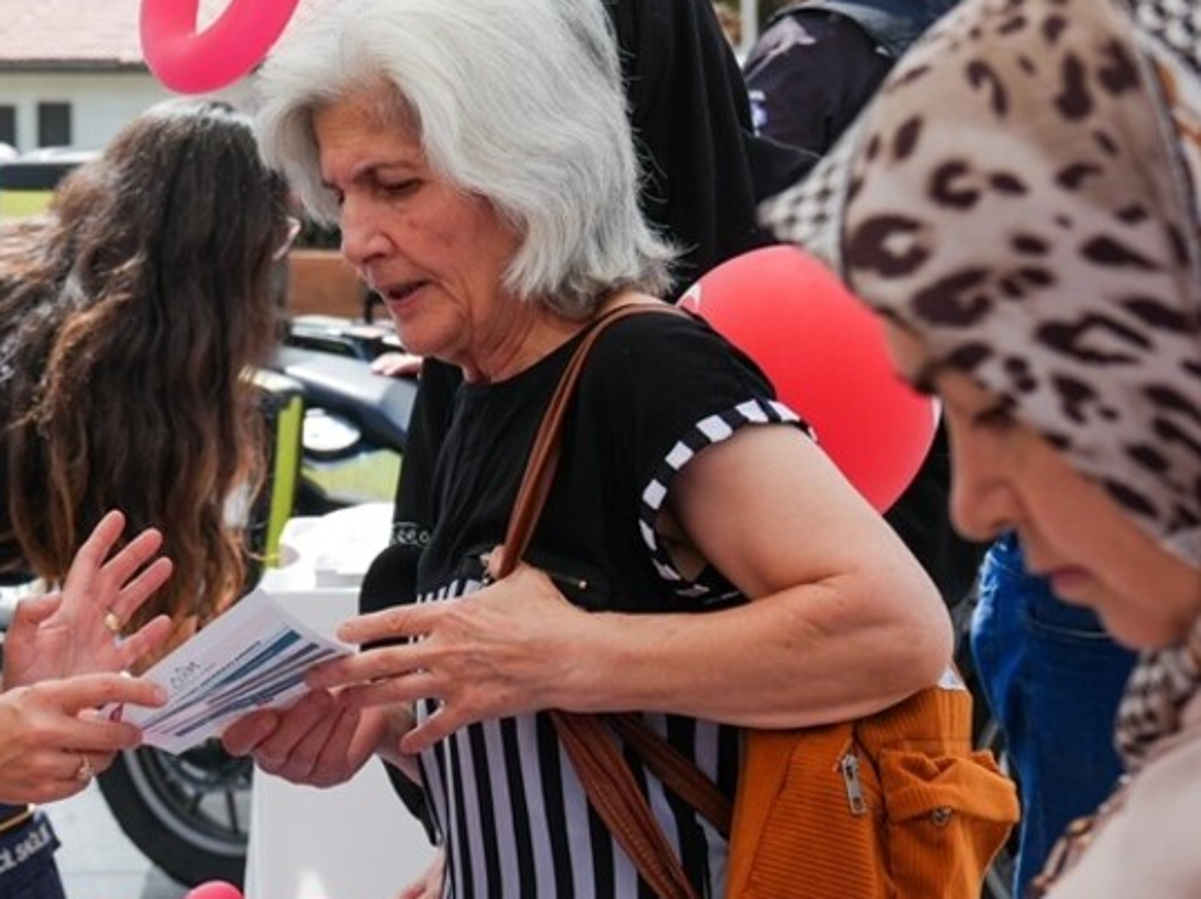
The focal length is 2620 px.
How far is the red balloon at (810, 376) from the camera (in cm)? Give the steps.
Endpoints: (718, 266), (917, 478)
Real size ≈ 30.3 cm
Size in the image = √((917 - 718)² + (478 - 266)²) = 291 px
Depth = focal length · real size / size in the image = 2620 · 30.3 / 291 = 272.8 cm
